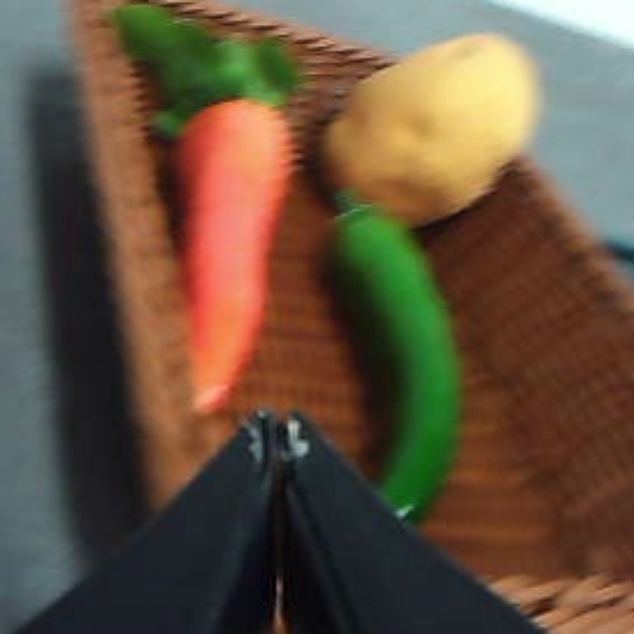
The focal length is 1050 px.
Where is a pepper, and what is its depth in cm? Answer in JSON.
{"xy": [391, 298], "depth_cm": 34.5}
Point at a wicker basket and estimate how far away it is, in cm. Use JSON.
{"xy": [609, 495], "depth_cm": 33.1}
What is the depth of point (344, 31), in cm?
65.8
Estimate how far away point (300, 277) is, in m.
0.39
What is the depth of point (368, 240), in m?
0.37
